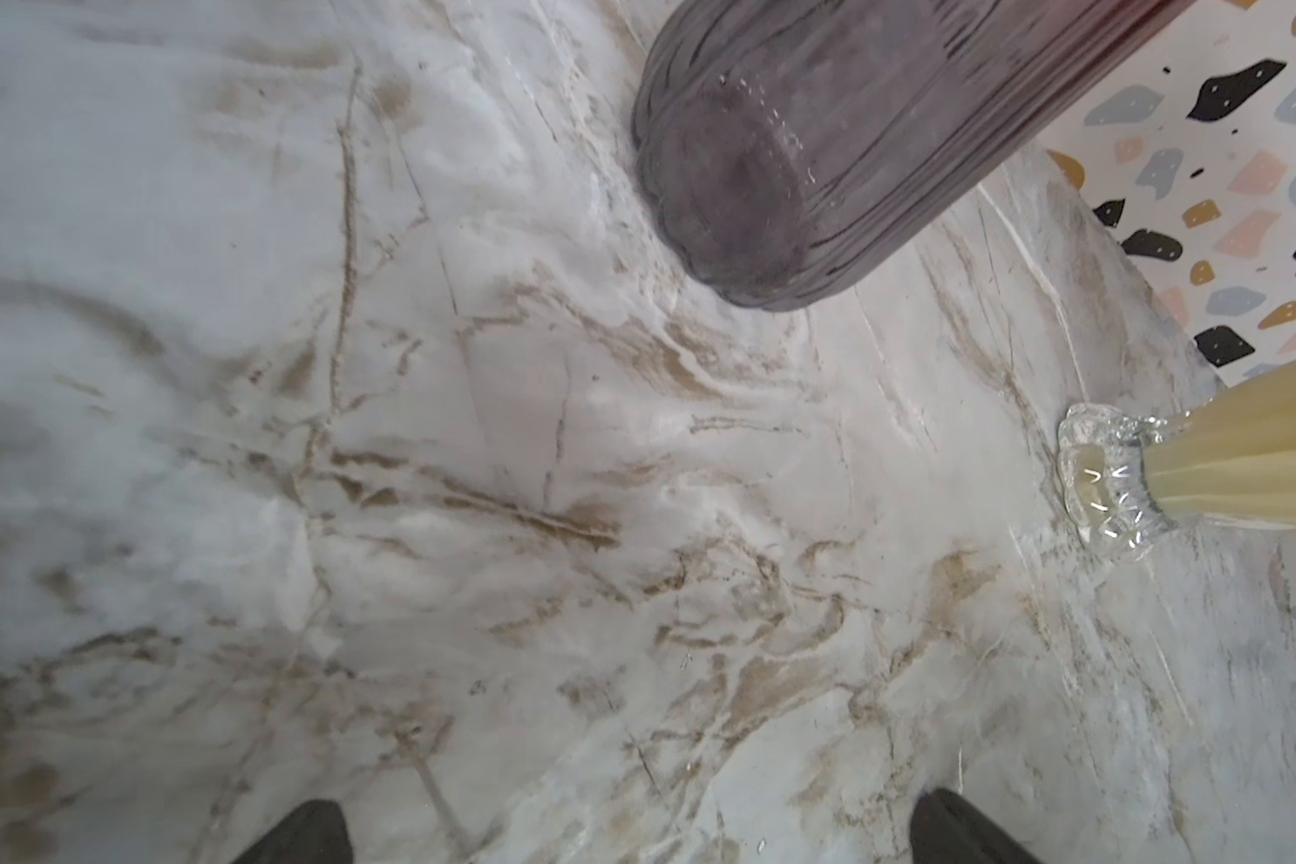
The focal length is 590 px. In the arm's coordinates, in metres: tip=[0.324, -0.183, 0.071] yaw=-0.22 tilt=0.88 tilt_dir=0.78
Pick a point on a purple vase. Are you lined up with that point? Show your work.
Purple vase: at (842, 127)
Where the gripper would land if it went straight down: (497, 763)
Error right in the picture ≈ 0.063 m
Error up in the picture ≈ 0.152 m
Picture right, in the arm's axes = (cos(yaw), sin(yaw)) = (cos(-0.22), sin(-0.22)) = (0.976, -0.218)
Picture up, in the arm's axes = (-sin(yaw), cos(yaw)) = (0.218, 0.976)
Move = error right × picture right + error up × picture up = 0.063 × (0.976, -0.218) + 0.152 × (0.218, 0.976) = (0.095, 0.135) m
Goal = tip + move = (0.324, -0.183) + (0.095, 0.135) = (0.419, -0.048) m
Distance to move = √(0.095² + 0.135²) = 0.165 m
Lined up (within 0.02 m)? 0.165 ≥ 0.02, so no
